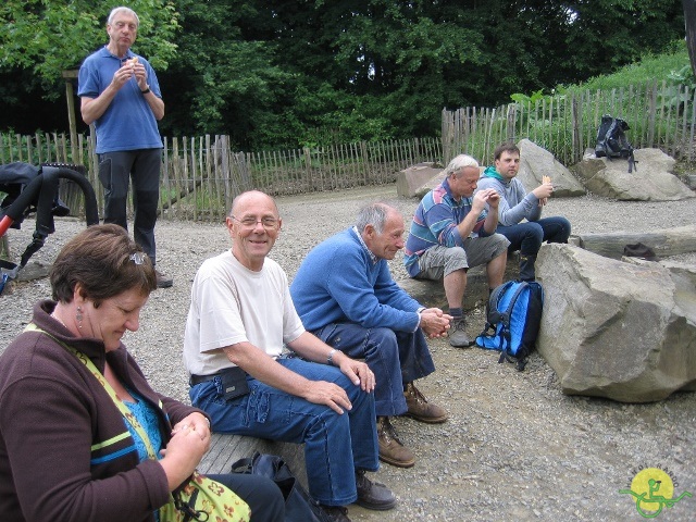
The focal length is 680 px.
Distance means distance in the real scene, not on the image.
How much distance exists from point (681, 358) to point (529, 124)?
8.65 metres

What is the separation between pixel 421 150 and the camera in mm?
18219

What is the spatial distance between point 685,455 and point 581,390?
663 millimetres

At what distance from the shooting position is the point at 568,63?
2083 cm

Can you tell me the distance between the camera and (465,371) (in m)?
4.58

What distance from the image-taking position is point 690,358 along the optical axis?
405 cm

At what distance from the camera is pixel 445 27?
19812 mm

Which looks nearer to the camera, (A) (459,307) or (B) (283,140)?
(A) (459,307)

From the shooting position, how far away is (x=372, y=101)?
66.6 feet

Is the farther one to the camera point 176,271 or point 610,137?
point 610,137

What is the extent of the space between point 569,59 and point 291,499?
21267mm

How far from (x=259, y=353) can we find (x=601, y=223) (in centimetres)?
662

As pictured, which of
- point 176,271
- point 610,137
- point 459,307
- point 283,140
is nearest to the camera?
point 459,307

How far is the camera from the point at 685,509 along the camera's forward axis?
318 cm

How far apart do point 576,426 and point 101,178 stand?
3560 millimetres

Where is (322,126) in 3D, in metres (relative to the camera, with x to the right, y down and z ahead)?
(-0.75, -3.96, 20.16)

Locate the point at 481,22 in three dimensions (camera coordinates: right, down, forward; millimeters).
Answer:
(4000, -7168, 20547)

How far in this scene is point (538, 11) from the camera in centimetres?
2164

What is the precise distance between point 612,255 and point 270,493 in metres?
4.93

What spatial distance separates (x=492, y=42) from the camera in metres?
20.8

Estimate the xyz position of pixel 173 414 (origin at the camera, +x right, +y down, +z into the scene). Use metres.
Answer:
(-0.51, 0.45, 2.01)

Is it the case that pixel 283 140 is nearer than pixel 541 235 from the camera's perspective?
No

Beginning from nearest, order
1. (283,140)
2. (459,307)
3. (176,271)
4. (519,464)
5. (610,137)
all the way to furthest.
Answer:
(519,464), (459,307), (176,271), (610,137), (283,140)
